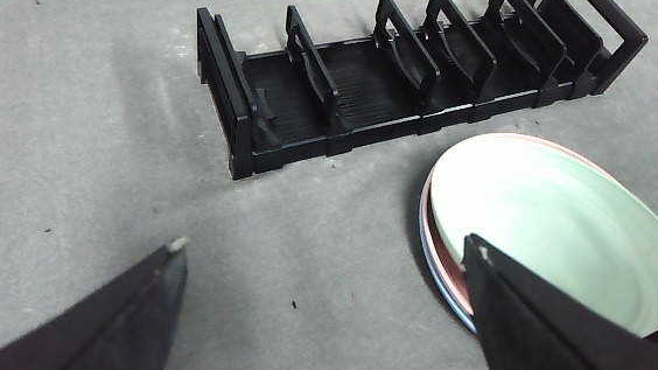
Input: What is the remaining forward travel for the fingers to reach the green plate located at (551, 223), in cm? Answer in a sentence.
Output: The forward offset of the green plate located at (551, 223) from the gripper's fingertips along the gripper's axis is 28.6 centimeters.
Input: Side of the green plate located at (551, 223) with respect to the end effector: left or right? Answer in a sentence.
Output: Compared with the jaws, the green plate located at (551, 223) is off to the right.
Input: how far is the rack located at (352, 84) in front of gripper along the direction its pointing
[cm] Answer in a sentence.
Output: Projected onto the approach axis, the distance from the fingertips to the rack located at (352, 84) comes to 37.5 centimeters.
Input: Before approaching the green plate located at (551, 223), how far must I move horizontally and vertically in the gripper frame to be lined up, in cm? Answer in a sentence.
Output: The sideways and vertical offset from the gripper's axis to the green plate located at (551, 223) is 18.9 centimeters to the right and 16.3 centimeters down.
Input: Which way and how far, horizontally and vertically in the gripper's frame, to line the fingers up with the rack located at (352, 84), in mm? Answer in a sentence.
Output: The in-plane displacement from the gripper axis to the rack located at (352, 84) amounts to 24 millimeters to the right and 67 millimeters down.
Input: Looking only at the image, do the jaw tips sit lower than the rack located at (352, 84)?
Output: Yes.
